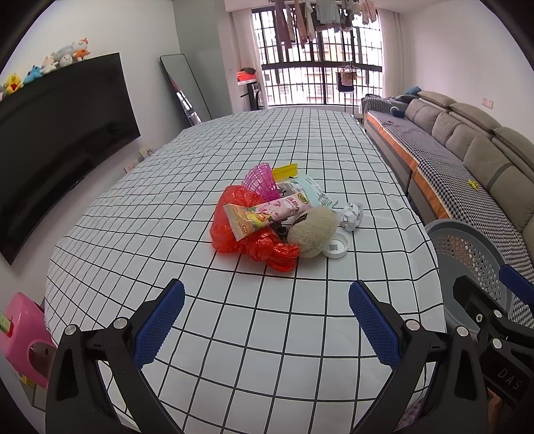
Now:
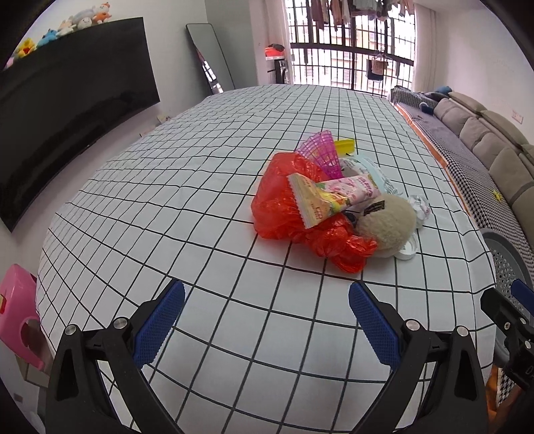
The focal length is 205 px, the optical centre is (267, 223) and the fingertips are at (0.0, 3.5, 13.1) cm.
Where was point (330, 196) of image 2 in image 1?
[255, 216]
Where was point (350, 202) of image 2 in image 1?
[273, 218]
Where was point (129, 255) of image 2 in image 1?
[124, 275]
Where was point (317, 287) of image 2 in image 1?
[259, 285]
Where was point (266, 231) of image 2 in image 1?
[220, 247]
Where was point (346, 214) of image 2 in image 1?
[280, 227]
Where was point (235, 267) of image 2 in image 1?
[200, 276]
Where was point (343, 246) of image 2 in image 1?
[270, 251]
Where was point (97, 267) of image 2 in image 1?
[99, 286]
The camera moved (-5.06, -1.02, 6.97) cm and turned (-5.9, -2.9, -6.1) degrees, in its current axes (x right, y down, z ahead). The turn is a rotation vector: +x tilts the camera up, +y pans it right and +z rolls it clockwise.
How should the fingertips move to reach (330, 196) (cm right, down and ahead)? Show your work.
In image 1: (255, 216)
Lens distortion: small
Corrected for the turn = (255, 216) rotated by (5.9, 2.9, 6.1) degrees = (267, 194)
Disparity in x = 267 - 330 = -63 px
Pixels from centre = 267 - 267 = 0 px
Depth = (focal length × move right - pixels from centre × move ahead) / disparity = (205 × (-5.06) - 0 × 6.97) / (-63) = (-1037.3 - 0) / (-63) = -1037.3 / (-63) = 16.5 cm
Right of the camera ≈ 5.2 cm
Down from the camera ≈ -2.3 cm
Offset = (right, down, depth) - fingertips = (5.2, -2.3, 16.5) - (0.0, 3.5, 13.1) = (5.2, -5.8, 3.4) cm
Between the fingers? no
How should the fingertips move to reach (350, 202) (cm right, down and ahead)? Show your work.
In image 1: (273, 218)
Lens distortion: too large to triangulate
Depth by eye ≈ 16.4 cm
Right of the camera ≈ 7.1 cm
Down from the camera ≈ -1.8 cm
Offset = (right, down, depth) - fingertips = (7.1, -1.8, 16.4) - (0.0, 3.5, 13.1) = (7.1, -5.3, 3.3) cm
Between the fingers? no
